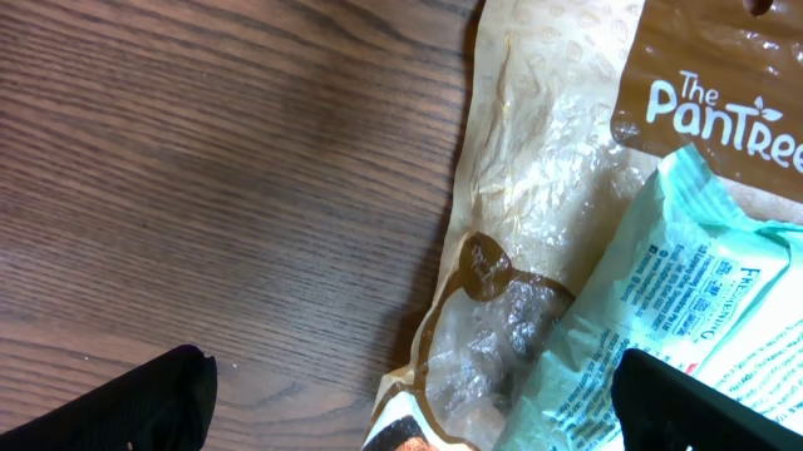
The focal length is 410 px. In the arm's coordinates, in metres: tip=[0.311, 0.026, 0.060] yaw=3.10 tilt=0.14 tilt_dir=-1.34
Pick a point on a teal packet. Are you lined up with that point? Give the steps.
Teal packet: at (698, 273)
Going straight down, the gripper lands at: (407, 255)
Offset right in the image: about 0.067 m
Offset up in the image: about 0.024 m (as if seen from straight overhead; perspective puts the point's pixel below the landing spot)
Image right, in the arm's axes = (cos(yaw), sin(yaw)) = (cos(3.10), sin(3.10)) = (-0.999, 0.042)
Image up, in the arm's axes = (-sin(yaw), cos(yaw)) = (-0.042, -0.999)
Move = offset right * image right + offset up * image up = 0.067 * (-0.999, 0.042) + 0.024 * (-0.042, -0.999) = (-0.068, -0.021) m
New position = tip + move = (0.311, 0.026) + (-0.068, -0.021) = (0.243, 0.005) m
Distance to move = sqrt((-0.068)^2 + (-0.021)^2) = 0.071 m
Lined up (within 0.02 m)? 0.071 >= 0.02, so no
